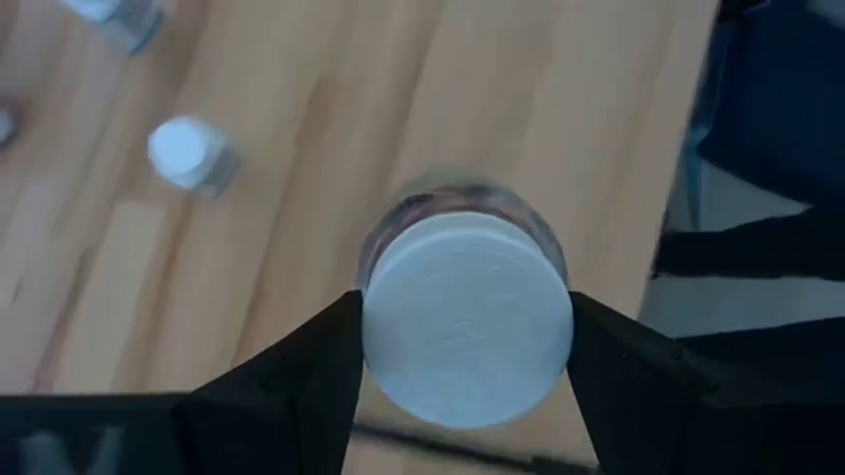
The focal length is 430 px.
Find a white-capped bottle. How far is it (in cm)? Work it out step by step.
Pixel: (465, 317)
Edges: (365, 307), (566, 290)
Span in pixels = √((566 − 365)² + (307 − 290)²) = 202 px
True span ≈ 4.4 cm
Distance = focal length × true span / span in pixels = 430 × 4.4 / 202 = 9.4 cm
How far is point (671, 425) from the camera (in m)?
0.063
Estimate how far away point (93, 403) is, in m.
0.034
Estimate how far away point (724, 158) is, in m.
0.957
